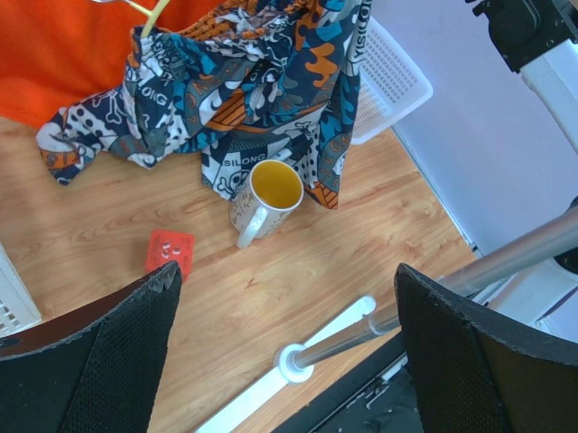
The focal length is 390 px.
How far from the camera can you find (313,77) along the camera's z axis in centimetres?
50.4

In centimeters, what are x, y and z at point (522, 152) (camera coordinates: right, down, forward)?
(46.9, -12.8, 77.9)

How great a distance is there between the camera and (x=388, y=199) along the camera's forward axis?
0.842 meters

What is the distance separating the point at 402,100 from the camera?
0.940 meters

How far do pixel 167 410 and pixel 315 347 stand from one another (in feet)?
0.722

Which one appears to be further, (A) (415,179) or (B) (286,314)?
(A) (415,179)

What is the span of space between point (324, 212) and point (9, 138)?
1.741 feet

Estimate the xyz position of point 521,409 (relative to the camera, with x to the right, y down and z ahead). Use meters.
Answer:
(0.041, 0.034, 0.068)

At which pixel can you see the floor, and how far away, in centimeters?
(452, 153), 89.8 centimeters

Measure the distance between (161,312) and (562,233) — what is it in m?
0.226

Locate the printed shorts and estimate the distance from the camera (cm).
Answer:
(251,96), 56.0 cm

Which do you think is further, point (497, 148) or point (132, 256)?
point (497, 148)

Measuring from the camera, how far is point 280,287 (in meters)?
0.655

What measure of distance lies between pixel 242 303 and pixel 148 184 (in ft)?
0.808

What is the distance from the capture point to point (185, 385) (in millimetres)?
536

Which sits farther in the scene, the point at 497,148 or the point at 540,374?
the point at 497,148

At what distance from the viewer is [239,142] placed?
0.643 m

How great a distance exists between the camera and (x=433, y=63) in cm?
87.9

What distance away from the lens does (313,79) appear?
0.505 meters
